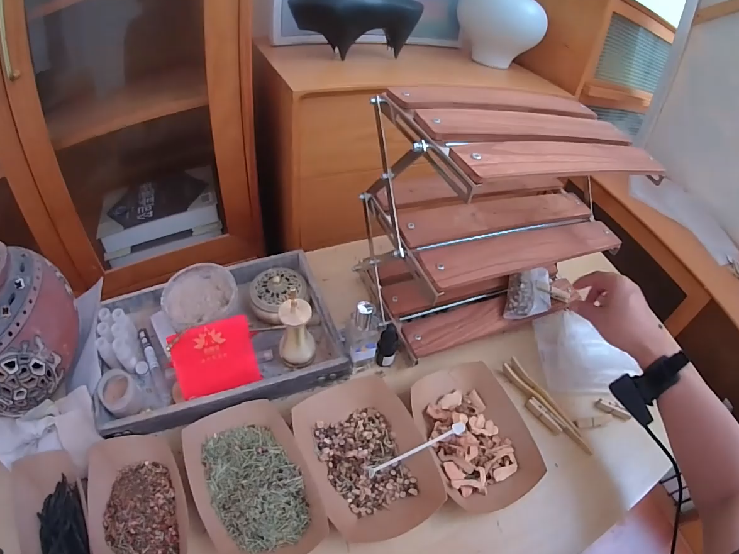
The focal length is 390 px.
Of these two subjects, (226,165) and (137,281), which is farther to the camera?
(137,281)

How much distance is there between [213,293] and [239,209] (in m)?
0.28

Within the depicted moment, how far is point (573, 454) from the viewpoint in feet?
1.28

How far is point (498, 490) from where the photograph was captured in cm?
35.5

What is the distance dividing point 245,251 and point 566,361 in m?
0.61

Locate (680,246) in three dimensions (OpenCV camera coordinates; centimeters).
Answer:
(67.4, -7.7, 64.6)

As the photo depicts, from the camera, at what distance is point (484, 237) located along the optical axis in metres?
0.41

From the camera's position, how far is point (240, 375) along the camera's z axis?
0.41 m

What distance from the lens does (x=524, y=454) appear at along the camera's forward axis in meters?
0.38

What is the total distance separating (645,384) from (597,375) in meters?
0.10

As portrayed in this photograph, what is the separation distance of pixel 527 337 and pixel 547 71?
2.365 ft

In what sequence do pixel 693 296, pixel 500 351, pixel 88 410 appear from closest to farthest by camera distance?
pixel 88 410 → pixel 500 351 → pixel 693 296

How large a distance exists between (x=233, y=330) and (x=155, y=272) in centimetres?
40.1

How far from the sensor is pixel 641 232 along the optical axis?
0.70 metres

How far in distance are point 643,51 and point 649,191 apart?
50.4 centimetres

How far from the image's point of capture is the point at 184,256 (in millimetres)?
714

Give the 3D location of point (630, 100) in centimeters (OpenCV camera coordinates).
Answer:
(75.1, -53.6, 86.2)

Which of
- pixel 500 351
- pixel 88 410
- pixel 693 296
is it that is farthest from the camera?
pixel 693 296

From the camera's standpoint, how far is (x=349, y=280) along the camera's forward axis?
21.64 inches

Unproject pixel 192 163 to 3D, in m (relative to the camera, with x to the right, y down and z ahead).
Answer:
(-0.404, -0.258, 0.789)

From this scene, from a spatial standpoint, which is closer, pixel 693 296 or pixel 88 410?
pixel 88 410

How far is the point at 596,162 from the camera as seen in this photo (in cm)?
31.0

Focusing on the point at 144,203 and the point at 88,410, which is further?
the point at 144,203
